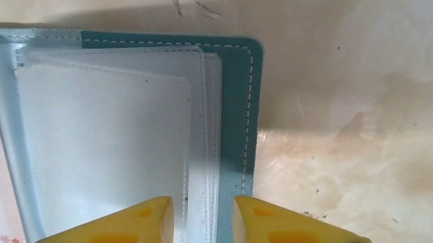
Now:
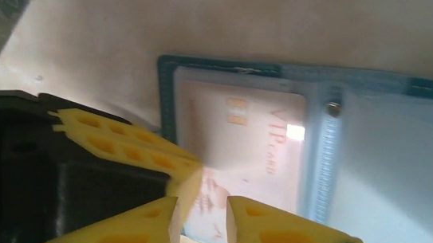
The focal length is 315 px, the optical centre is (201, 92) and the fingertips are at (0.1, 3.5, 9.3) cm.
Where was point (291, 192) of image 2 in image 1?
[2, 175]
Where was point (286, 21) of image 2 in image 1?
out of view
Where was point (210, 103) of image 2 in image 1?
out of view
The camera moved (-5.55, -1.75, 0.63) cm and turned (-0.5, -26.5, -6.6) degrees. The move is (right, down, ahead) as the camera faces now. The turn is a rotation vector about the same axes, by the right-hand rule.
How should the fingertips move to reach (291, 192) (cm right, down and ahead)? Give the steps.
Match in image 1: (2, 175)
Lens distortion: small
With the camera's turn undone = (2, 175) rotated by (0.5, 26.5, 6.6) degrees = (163, 147)
Shift in x = 163 - 291 = -128 px
Pixels from centre = 163 - 201 = -38 px
Depth = (focal length * move right - pixels from centre * move ahead) / shift = (315 * (-5.55) - (-38) * 0.63) / (-128) = (-1748.25 - (-23.94)) / (-128) = -1724.31 / (-128) = 13.5 cm
Right of the camera = (x - centre x) * depth / focal length = (291 - 201) * 13.5 / 315 = 3.9 cm
Down from the camera = (y - centre y) * depth / focal length = (192 - 92) * 13.5 / 315 = 4.3 cm
Offset = (right, down, depth) - fingertips = (3.9, 4.3, 13.5) - (0.1, 3.5, 9.3) = (3.8, 0.8, 4.2) cm
Is that point where the fingertips would close? no
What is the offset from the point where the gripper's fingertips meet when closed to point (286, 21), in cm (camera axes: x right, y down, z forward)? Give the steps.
Match in image 1: out of view, so can't triangulate
Depth by eye: about 11.8 cm
Right of the camera = (x - centre x) * depth / focal length = (286 - 201) * 11.8 / 315 = 3.2 cm
Down from the camera = (y - centre y) * depth / focal length = (21 - 92) * 11.8 / 315 = -2.7 cm
Offset = (right, down, depth) - fingertips = (3.2, -2.7, 11.8) - (0.1, 3.5, 9.3) = (3.1, -6.2, 2.5) cm
Is that point where the fingertips would close? no
